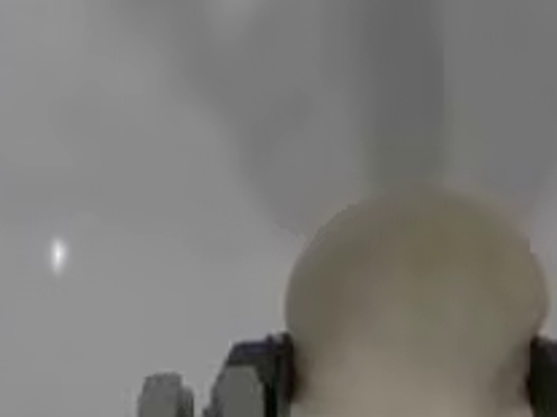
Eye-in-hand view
How far back from the lens is the surface at (160,12), in inches?
10.6
how far is the surface at (160,12) from the surface at (265,262) in real life
Answer in inches.
3.3
camera to the surface at (359,4) distance pls
Answer in inches.
10.7
distance from camera to the surface at (254,79), in inches?
10.8
Checking: how far is the surface at (265,262) from my camera right now, in inches?
11.2
How much is the distance from the surface at (359,4) to the surface at (407,127), in inches?
1.7
